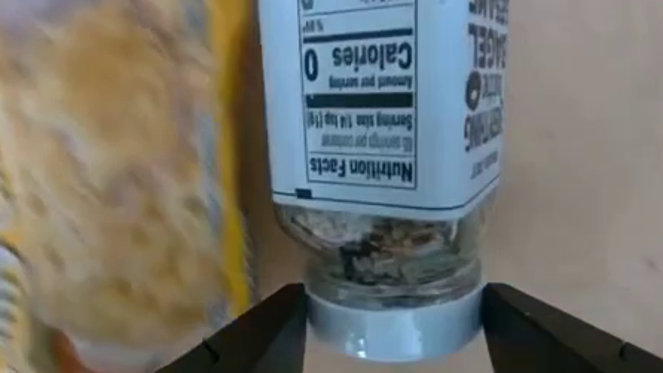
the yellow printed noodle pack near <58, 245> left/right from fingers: 7 centimeters left.
